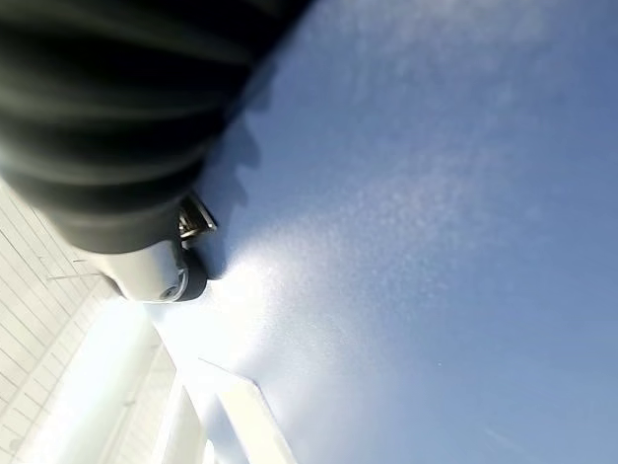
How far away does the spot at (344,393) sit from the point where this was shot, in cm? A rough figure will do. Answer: approximately 11 centimetres
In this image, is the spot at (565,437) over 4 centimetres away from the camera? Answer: yes
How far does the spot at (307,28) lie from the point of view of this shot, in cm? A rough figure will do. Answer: approximately 6 centimetres
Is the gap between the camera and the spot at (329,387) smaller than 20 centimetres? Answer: yes
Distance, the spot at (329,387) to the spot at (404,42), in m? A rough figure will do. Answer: approximately 0.11 metres
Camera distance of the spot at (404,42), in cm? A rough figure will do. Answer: approximately 5 centimetres
